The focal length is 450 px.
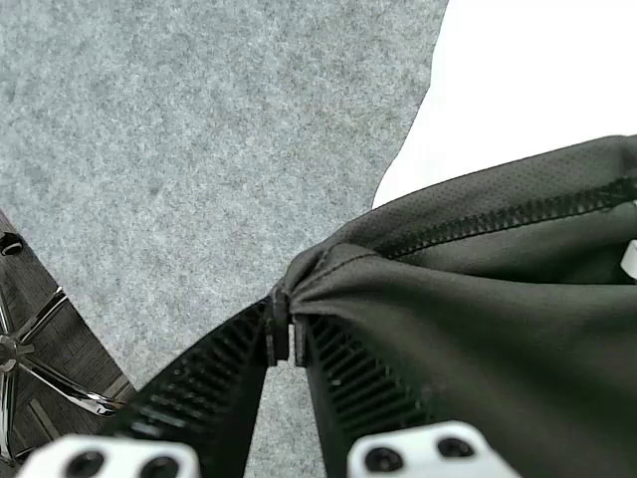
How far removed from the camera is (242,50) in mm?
261

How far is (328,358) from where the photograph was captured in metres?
0.102

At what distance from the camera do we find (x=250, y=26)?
260 millimetres

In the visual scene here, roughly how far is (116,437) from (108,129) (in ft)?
0.826

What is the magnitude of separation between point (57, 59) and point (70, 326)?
128.1 cm

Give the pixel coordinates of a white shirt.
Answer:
(538, 80)

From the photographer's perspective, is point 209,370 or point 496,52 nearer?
point 209,370

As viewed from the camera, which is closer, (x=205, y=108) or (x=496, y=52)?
(x=496, y=52)

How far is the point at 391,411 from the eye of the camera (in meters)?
0.085

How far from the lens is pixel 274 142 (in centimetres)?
25.0

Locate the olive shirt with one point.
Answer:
(468, 330)

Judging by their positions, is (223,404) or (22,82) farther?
(22,82)

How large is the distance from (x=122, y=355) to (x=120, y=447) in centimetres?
22.0

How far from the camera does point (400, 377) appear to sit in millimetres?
93

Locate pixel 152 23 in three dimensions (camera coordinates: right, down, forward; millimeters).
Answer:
(-97, -132, 285)

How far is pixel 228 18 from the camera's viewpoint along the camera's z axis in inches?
10.48

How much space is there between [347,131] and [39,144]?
8.56 inches

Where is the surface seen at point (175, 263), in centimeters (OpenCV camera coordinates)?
(-7.7, 1.7, 26.5)

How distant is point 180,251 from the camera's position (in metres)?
0.264
